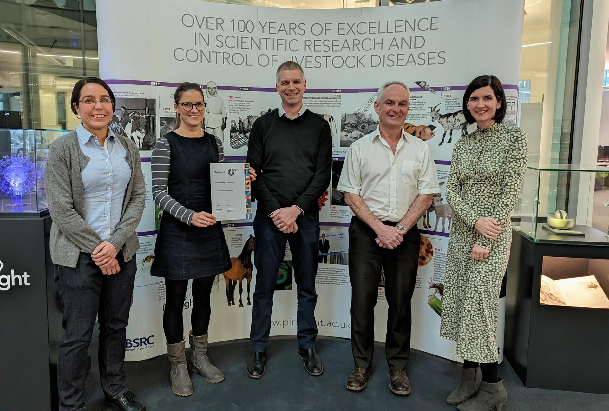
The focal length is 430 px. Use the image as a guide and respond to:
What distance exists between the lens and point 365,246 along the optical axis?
2.89 meters

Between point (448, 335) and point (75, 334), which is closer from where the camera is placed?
point (75, 334)

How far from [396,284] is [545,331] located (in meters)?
1.12

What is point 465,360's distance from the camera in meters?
2.75

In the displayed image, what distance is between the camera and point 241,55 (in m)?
3.48

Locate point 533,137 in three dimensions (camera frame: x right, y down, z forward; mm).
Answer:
(2292, -683, 4289)

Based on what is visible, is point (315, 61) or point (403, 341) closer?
point (403, 341)

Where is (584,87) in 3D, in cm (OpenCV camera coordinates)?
(276, -116, 421)

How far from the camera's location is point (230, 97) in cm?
350

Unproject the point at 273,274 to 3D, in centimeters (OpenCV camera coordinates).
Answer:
(-22, 50, 313)

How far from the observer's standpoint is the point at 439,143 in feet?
11.1

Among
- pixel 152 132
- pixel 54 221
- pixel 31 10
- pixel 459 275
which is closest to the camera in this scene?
pixel 54 221

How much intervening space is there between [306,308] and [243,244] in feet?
2.75

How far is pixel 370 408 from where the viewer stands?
2.76 meters

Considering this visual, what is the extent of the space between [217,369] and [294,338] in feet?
2.92

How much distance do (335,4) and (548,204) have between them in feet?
7.82

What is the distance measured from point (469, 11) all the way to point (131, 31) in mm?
2497

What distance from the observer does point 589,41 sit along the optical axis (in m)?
4.14

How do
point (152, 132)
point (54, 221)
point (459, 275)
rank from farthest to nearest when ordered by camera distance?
point (152, 132) → point (459, 275) → point (54, 221)

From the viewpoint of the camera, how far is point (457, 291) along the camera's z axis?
2680 mm

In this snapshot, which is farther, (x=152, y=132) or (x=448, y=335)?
(x=152, y=132)

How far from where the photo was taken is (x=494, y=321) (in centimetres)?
254

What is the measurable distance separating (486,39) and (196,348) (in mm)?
3099
